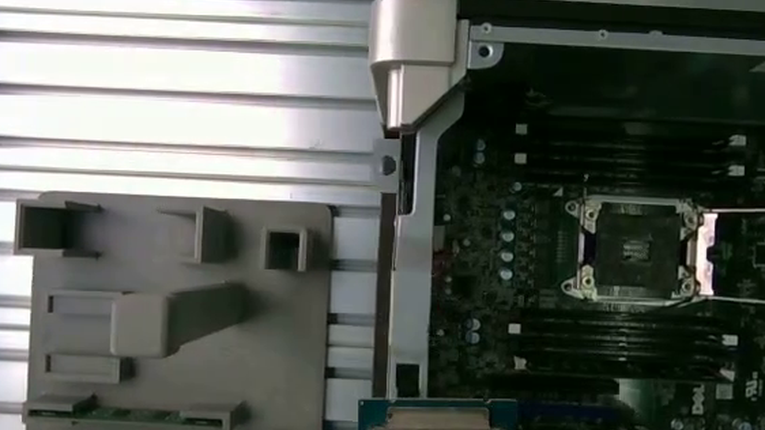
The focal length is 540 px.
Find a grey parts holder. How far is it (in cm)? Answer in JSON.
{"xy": [178, 342], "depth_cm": 27.0}
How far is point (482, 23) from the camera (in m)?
0.230
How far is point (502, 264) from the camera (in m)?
0.378
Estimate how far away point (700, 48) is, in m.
0.229
